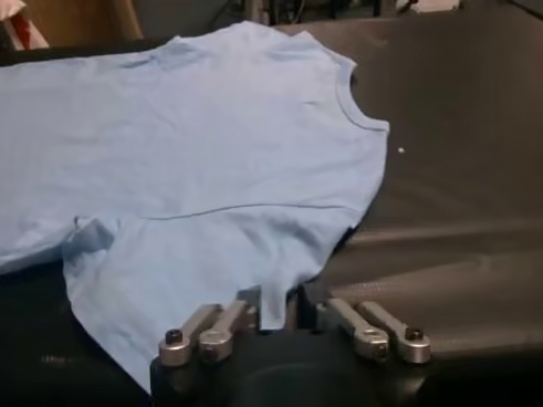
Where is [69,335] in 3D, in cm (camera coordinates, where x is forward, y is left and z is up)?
(21.4, 12.3, -8.0)

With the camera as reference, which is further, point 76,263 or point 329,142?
point 329,142

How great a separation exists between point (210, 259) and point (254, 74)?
26.9 cm

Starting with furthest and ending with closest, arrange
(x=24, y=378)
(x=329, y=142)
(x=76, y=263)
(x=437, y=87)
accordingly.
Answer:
(x=437, y=87), (x=329, y=142), (x=76, y=263), (x=24, y=378)

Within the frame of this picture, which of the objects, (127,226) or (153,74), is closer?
(127,226)

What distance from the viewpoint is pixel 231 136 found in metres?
0.348

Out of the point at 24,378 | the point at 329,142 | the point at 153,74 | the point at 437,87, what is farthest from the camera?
the point at 153,74

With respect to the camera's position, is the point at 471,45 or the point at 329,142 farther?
the point at 471,45

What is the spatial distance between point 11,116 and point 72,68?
0.122 metres

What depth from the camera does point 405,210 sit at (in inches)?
10.51

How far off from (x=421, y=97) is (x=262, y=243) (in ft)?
0.814

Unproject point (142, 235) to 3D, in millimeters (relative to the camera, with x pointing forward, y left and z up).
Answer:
(259, 93, -23)

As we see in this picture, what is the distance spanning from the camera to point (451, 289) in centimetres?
21.8

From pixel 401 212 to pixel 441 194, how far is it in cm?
3.9

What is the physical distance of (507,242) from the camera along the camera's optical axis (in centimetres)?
24.0

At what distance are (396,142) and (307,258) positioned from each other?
0.156 m

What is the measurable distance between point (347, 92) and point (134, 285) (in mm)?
285

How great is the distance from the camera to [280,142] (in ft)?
1.097

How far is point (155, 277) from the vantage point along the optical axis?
232 mm

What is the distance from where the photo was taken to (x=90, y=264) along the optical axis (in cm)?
24.2

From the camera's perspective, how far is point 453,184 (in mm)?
284

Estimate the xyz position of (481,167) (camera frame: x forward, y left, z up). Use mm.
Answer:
(296, -170, 29)

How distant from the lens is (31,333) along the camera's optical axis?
21.6cm
